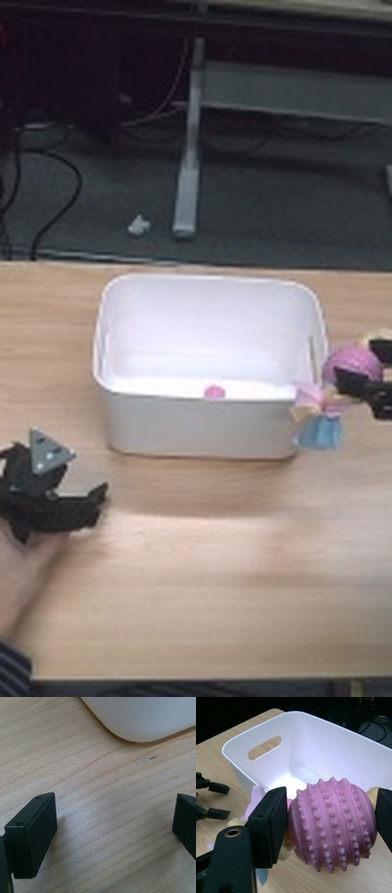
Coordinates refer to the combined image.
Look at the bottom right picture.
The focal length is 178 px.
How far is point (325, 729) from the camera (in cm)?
34.5
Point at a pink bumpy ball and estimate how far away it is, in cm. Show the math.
Position in the image: (332, 823)
Opposite edges: (289, 830), (374, 819)
Apparent size = √((374 − 289)² + (830 − 819)²) = 86 px
Actual size ≈ 4.7 cm
Depth = focal length × actual size ÷ apparent size = 178 × 4.7 ÷ 86 = 9.7 cm
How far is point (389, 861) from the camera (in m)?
0.310
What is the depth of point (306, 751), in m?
0.417
